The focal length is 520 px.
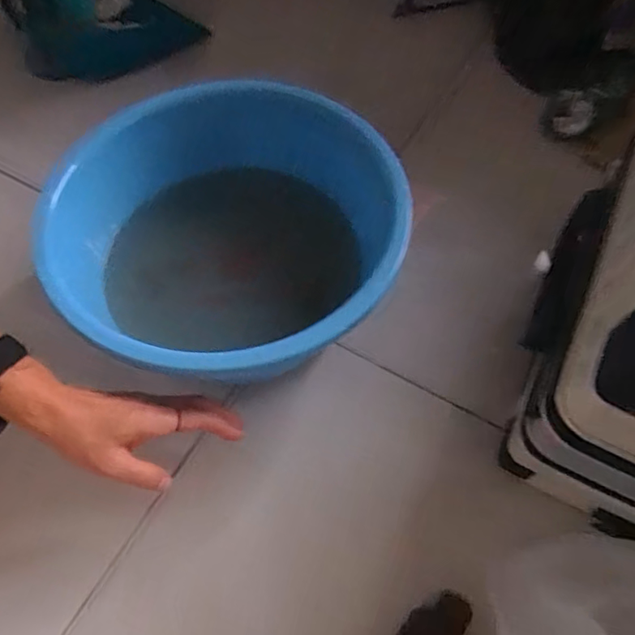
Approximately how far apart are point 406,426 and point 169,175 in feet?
1.316

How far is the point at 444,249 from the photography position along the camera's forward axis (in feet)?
2.228

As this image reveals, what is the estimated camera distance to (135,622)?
461 mm

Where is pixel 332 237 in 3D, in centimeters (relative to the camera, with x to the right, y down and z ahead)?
(1.3, -9.0, 60.2)

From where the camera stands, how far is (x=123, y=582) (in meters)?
0.465

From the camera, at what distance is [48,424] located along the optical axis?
38.0cm

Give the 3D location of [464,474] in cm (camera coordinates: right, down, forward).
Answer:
(13.9, 15.4, 51.5)

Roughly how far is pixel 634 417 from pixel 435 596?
236 millimetres

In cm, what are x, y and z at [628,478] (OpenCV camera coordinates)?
(21.6, 11.4, 38.2)

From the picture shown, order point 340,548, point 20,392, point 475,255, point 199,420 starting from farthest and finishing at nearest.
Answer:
point 475,255 → point 340,548 → point 199,420 → point 20,392

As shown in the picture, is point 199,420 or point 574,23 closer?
point 199,420

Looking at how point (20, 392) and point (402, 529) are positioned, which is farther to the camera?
point (402, 529)

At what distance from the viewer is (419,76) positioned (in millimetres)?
1045

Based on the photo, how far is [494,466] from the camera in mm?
515

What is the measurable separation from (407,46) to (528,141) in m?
0.344

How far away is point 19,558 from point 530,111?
86.8cm

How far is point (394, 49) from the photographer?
3.283ft

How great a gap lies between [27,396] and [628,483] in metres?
0.440

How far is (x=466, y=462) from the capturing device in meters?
0.521

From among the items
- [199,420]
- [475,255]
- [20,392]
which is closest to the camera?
[20,392]

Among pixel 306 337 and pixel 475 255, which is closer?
pixel 306 337

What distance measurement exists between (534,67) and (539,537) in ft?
2.939

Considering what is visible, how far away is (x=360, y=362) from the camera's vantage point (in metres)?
0.579
